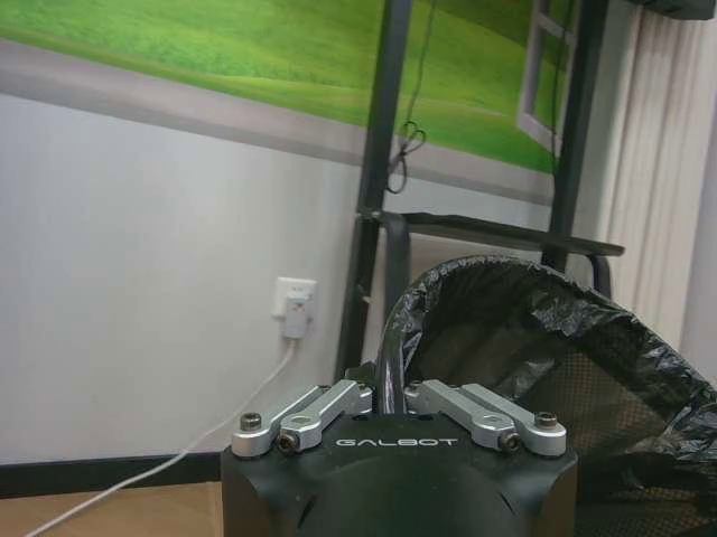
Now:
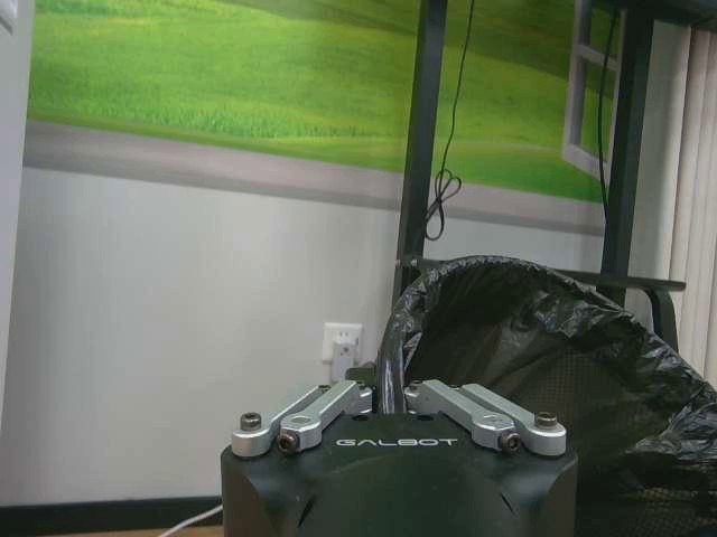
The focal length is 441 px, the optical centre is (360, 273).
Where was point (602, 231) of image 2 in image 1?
[550, 200]
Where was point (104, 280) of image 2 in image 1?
[30, 219]
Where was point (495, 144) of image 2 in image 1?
[455, 106]
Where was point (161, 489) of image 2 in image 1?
[97, 449]
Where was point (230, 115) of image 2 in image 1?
[181, 45]
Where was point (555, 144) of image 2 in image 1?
[510, 112]
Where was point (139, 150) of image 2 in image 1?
[73, 73]
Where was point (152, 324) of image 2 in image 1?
[88, 272]
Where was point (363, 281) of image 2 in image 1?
[319, 236]
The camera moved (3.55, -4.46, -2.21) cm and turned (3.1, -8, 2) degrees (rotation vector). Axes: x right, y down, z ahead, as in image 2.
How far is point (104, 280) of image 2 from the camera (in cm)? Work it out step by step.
Same point in image 1: (30, 219)
Lens distortion: small
Without the rotation = (30, 219) rotated by (-3.1, 8, -2) degrees = (118, 256)
Parallax in y = 256 - 280 = -24 px
Pixels from centre = 256 - 273 = -17 px
Depth = (focal length * move down - pixels from centre * move ahead) / parallax = (441 * (-4.46) - (-17) * (-2.21)) / (-24) = (-1966.86 - 37.57) / (-24) = -2004.43 / (-24) = 83.5 cm
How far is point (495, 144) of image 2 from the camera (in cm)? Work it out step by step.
Same point in image 1: (455, 106)
Lens distortion: small
Without the rotation = (455, 106) rotated by (-3.1, 8, -2) degrees = (514, 122)
Parallax in y = 122 - 144 = -22 px
Pixels from centre = 122 - 273 = -151 px
Depth = (focal length * move down - pixels from centre * move ahead) / parallax = (441 * (-4.46) - (-151) * (-2.21)) / (-22) = (-1966.86 - 333.71) / (-22) = -2300.57 / (-22) = 104.6 cm
